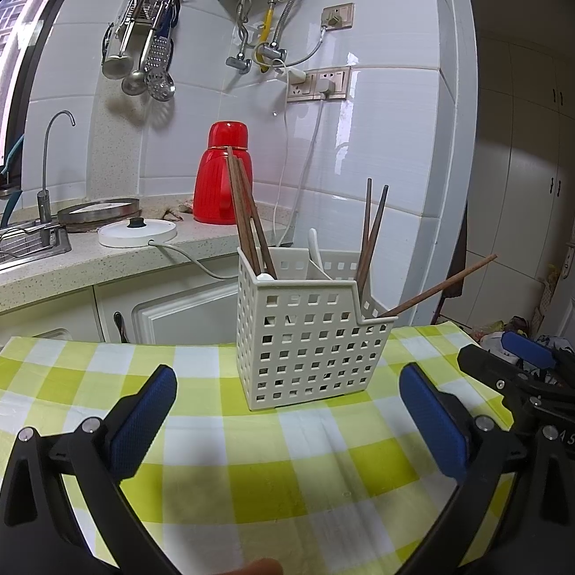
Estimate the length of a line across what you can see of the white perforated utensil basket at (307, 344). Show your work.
Real span: about 14.0 cm
Opposite edges: (316, 266), (316, 399)
Span in the image = 399 - 266 = 133 px
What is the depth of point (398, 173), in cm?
44.7
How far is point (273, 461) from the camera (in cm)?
20.6
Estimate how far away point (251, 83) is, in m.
0.615
